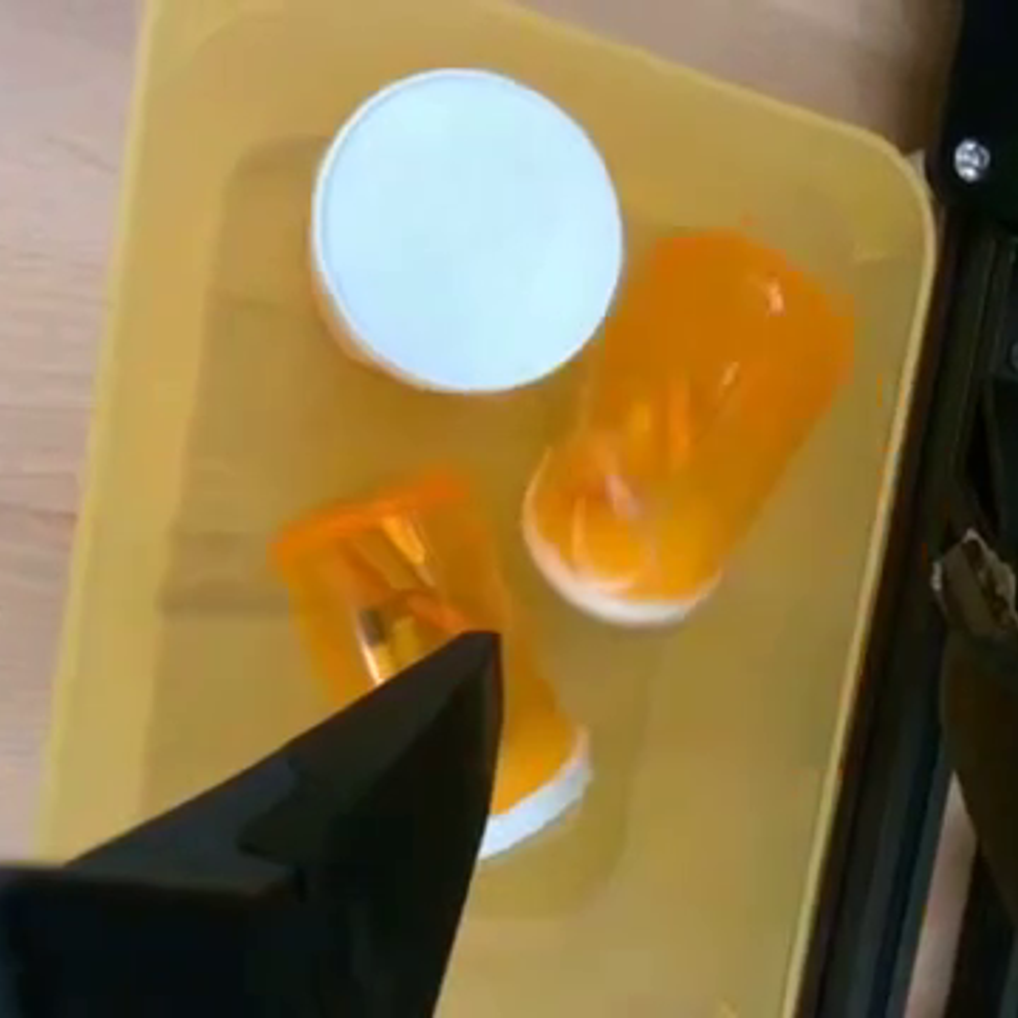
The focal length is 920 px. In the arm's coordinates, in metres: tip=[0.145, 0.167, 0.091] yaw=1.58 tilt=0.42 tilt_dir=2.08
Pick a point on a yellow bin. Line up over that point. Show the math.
Yellow bin: at (117, 566)
Spot straight below the gripper: (575, 558)
Gap right in the image ≈ -0.081 m
Gap up in the image ≈ -0.003 m
Image right, in the arm's axes = (cos(yaw), sin(yaw)) = (cos(1.58), sin(1.58)) = (-0.009, 1.000)
Image up, in the arm's axes = (-sin(yaw), cos(yaw)) = (-1.000, -0.009)
Move = gap right × image right + gap up × image up = -0.081 × (-0.009, 1.000) + (-0.003) × (-1.000, -0.009) = (0.004, -0.081) m
Goal = tip + move = (0.145, 0.167) + (0.004, -0.081) = (0.149, 0.086) m
Length of the move = √(0.004² + (-0.081)²) = 0.081 m
Lined up to begin with (within 0.02 m)? 0.081 ≥ 0.02, so no
